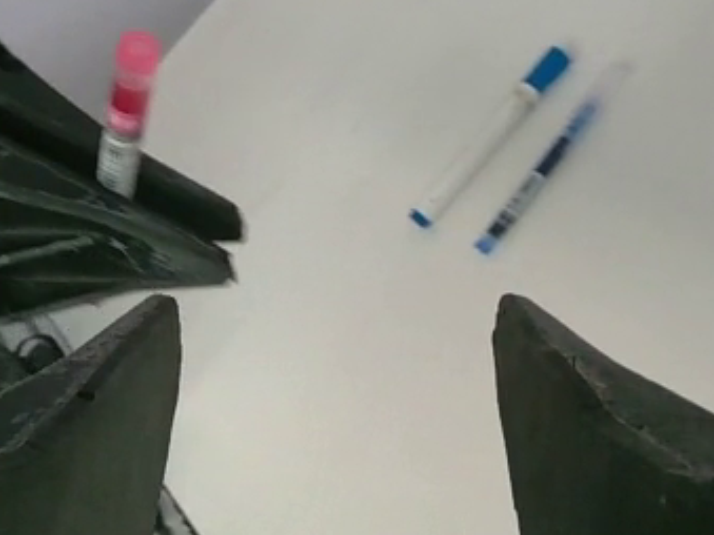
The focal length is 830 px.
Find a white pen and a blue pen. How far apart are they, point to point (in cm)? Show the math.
White pen: pixel (557, 60), depth ≈ 52.3 cm
Blue pen: pixel (613, 76), depth ≈ 50.8 cm
Gap across the image ≈ 3.4 cm
Depth gap = 52.3 - 50.8 = 1.5 cm
Total distance = sqrt(gap across the image^2 + depth gap^2) = sqrt(3.4^2 + 1.5^2) = 3.7 cm
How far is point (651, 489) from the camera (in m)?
0.07
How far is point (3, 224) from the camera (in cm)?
21.9
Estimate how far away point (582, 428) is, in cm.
9.4
